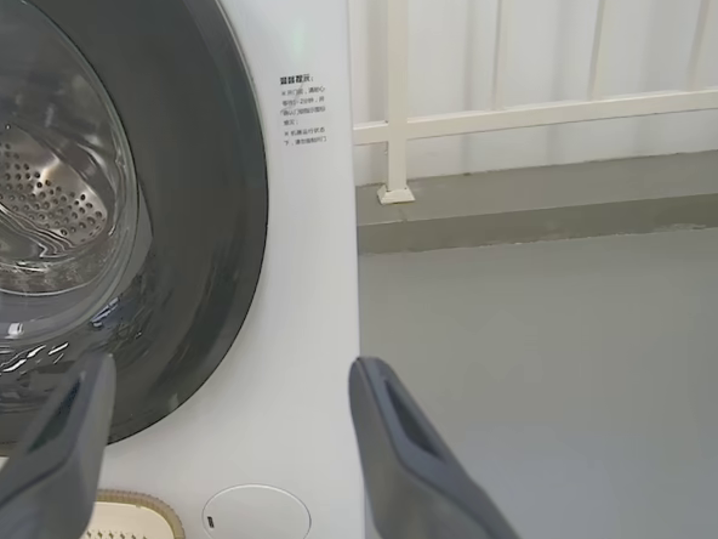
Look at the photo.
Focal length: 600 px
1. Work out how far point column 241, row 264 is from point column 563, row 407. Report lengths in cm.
approx. 57.5 cm
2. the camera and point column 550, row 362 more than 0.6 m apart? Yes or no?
yes
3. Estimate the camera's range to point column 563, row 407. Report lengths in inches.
approx. 33.2 in
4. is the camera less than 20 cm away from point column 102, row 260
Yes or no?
no
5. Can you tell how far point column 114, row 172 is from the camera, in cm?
approx. 43.9 cm
